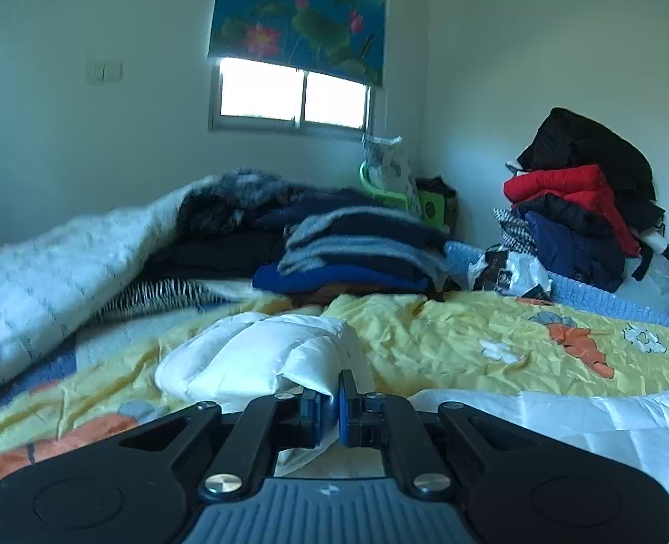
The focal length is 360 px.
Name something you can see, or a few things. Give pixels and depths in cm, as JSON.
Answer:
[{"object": "jacket", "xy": [594, 424], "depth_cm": 21.3}, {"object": "white printed duvet", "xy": [62, 258], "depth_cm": 56.2}]

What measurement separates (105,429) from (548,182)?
169.7 centimetres

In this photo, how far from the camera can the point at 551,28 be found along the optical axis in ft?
5.175

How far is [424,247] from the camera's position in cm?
53.4

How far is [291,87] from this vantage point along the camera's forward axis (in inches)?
73.10

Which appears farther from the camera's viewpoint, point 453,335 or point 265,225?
point 265,225

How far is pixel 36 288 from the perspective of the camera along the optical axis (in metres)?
0.431

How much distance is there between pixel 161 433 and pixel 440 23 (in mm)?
3069

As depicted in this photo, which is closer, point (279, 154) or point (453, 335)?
point (453, 335)

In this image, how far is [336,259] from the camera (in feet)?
1.750

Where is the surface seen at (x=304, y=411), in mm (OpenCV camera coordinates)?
(-9, 42, 102)

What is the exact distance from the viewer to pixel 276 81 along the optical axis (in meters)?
1.785

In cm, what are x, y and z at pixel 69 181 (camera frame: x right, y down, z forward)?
(-119.5, -43.2, 125.4)

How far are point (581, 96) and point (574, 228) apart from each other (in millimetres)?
1097

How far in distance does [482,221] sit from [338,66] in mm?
1398

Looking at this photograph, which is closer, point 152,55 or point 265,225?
point 265,225

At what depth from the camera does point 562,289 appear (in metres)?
0.674

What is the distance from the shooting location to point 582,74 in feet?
4.989
